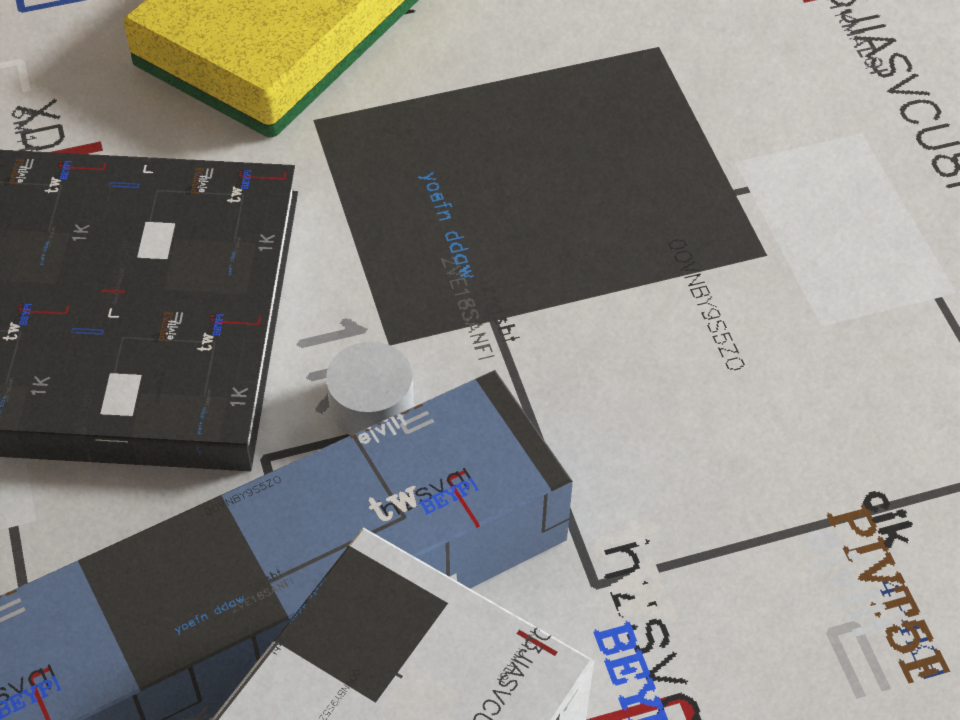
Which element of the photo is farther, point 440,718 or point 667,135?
point 667,135

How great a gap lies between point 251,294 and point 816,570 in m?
0.208

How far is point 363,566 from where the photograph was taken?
443mm

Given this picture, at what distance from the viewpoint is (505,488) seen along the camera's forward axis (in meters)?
0.501

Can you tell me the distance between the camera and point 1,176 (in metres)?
0.602

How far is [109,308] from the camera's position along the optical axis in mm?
567

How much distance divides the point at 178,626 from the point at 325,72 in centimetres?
25.1

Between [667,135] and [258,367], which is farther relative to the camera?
[667,135]

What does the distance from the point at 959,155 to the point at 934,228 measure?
3.9cm

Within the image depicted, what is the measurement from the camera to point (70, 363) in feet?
1.817

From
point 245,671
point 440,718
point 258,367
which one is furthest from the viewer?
point 258,367

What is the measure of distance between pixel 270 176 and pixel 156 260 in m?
0.053

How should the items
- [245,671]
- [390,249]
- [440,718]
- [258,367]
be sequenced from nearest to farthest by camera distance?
1. [440,718]
2. [245,671]
3. [258,367]
4. [390,249]

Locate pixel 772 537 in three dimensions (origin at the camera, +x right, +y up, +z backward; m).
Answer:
(0.093, -0.056, -0.535)

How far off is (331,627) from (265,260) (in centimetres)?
18.4

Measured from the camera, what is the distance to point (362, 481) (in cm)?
50.2

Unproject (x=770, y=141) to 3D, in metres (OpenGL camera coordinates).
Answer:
(0.110, 0.082, -0.635)

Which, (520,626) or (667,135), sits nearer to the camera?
(520,626)

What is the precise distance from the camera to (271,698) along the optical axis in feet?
1.380

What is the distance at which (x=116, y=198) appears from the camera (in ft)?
1.955

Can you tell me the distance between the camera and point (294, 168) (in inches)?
23.83

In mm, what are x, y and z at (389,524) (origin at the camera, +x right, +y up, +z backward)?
(-27, -48, -494)
